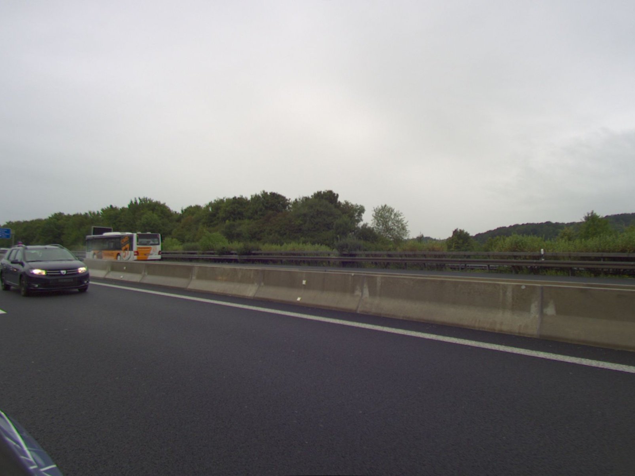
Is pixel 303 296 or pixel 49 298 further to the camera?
pixel 49 298

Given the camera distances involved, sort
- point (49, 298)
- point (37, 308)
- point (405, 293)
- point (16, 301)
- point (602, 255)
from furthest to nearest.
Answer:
point (602, 255), point (49, 298), point (16, 301), point (37, 308), point (405, 293)

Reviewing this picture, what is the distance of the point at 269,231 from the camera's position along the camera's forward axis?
69489mm

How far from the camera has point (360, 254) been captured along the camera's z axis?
27862 millimetres

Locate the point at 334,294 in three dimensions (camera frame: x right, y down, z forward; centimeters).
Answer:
(39, 125, 906)

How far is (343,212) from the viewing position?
73.7m

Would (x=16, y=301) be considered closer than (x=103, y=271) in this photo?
Yes

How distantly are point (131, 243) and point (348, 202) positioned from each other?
43509 mm

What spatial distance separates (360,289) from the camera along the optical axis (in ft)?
28.0

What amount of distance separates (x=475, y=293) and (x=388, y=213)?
70.0m

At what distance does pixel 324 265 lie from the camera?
30010 mm

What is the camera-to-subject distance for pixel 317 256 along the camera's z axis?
31.1 m

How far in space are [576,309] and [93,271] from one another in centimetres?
1959

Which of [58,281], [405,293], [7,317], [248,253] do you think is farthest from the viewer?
[248,253]

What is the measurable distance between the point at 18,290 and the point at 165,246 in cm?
2324

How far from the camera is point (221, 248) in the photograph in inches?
1512

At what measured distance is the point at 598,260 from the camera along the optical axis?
64.9 feet

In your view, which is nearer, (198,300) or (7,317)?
(7,317)

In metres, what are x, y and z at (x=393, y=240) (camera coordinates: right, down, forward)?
(14.58, 0.52, 75.08)

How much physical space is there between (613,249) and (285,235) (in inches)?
2085

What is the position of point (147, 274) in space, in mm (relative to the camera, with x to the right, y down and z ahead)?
(-6428, 1343, 15258)

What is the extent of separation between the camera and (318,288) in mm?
9360

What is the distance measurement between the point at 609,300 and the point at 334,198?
69.3 metres
